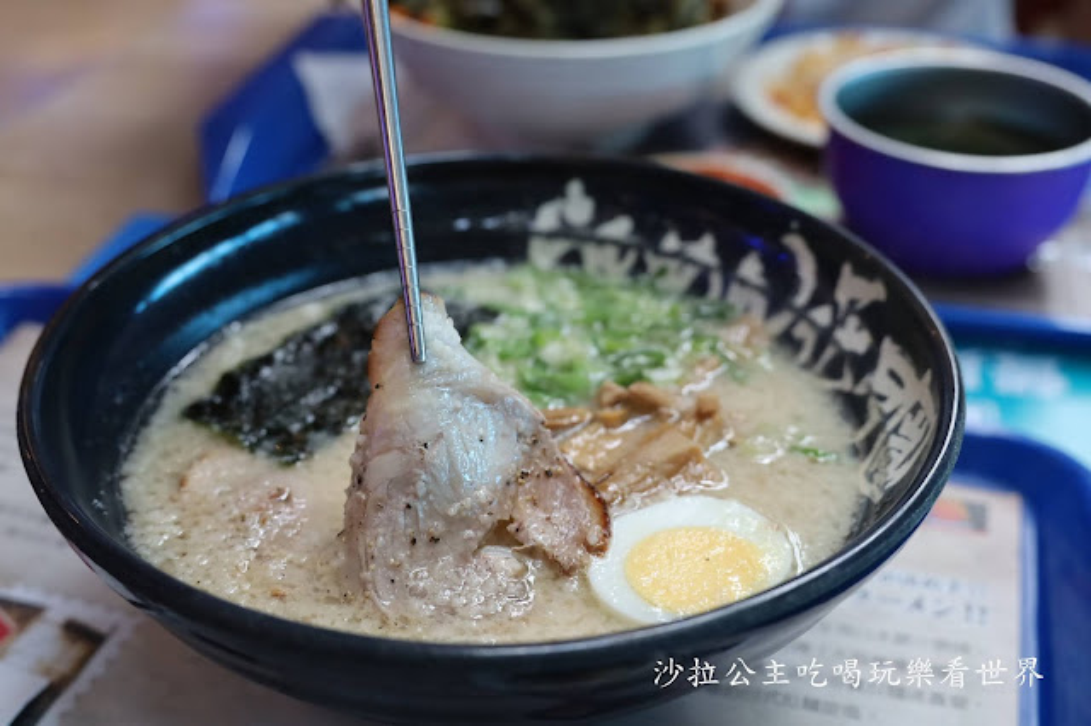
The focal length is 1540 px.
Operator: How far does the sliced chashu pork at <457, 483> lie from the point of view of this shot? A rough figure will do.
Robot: 356 millimeters
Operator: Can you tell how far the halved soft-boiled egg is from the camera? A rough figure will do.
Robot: 371 millimeters
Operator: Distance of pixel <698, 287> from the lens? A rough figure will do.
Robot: 475 millimeters
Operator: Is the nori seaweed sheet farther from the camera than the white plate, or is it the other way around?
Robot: the white plate
